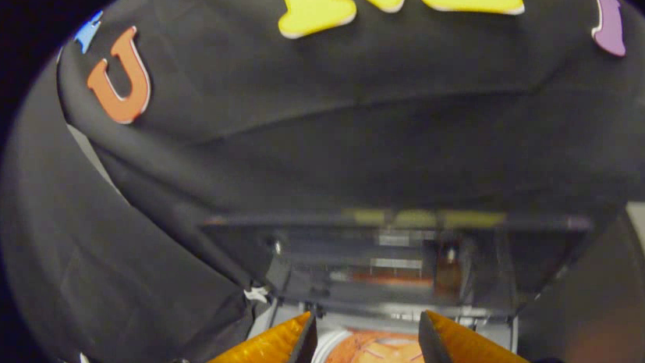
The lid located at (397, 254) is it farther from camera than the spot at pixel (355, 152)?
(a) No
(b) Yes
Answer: (a) No
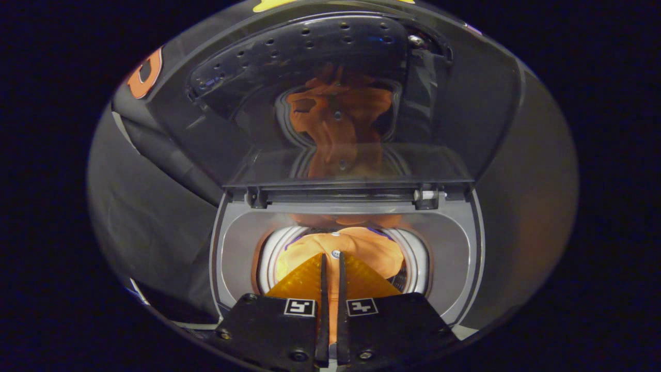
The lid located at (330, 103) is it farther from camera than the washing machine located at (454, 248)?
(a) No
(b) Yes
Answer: (a) No
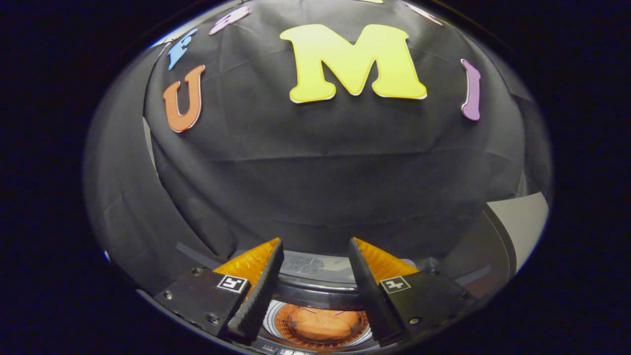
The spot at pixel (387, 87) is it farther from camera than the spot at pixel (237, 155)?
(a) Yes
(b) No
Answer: (b) No
